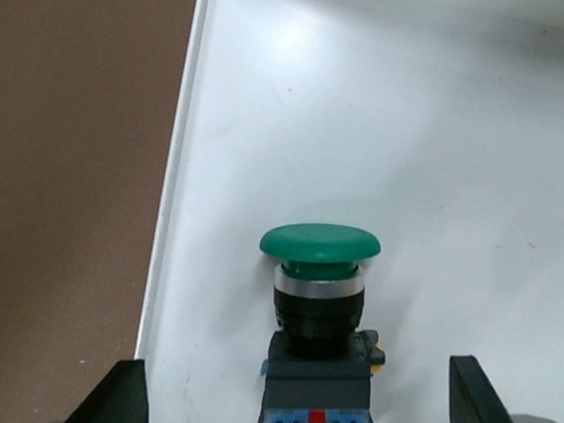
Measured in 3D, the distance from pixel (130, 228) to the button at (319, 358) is 15.1 centimetres.
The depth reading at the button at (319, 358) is 16.2 centimetres.
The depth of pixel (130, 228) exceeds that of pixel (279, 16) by 9.6 centimetres.
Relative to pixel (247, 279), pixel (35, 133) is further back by 8.4 centimetres.
